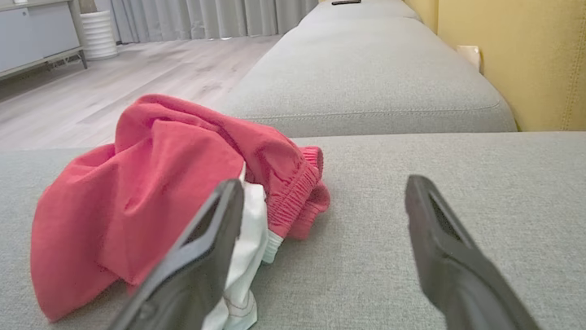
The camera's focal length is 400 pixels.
camera proximity the spot at pixel x=107, y=111 vs the waistband at x=298, y=182: waistband at x=298, y=182
nearer item, the spot at pixel x=185, y=190 vs the spot at pixel x=513, y=235: spot at pixel x=185, y=190
viewer distance to the spot at pixel x=576, y=43 (inches): 21
